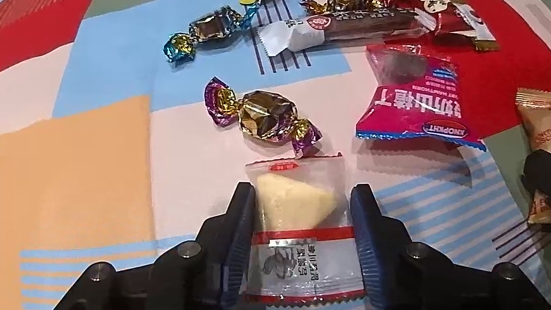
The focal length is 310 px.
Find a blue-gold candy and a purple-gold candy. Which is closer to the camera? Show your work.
Blue-gold candy: pixel (220, 24), depth ≈ 16.8 cm
Purple-gold candy: pixel (265, 115), depth ≈ 13.2 cm
Compare the depths: 13.2 < 16.8
Closer to the camera: purple-gold candy
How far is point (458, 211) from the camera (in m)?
0.12
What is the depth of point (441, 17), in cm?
18.0
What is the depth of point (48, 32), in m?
0.19
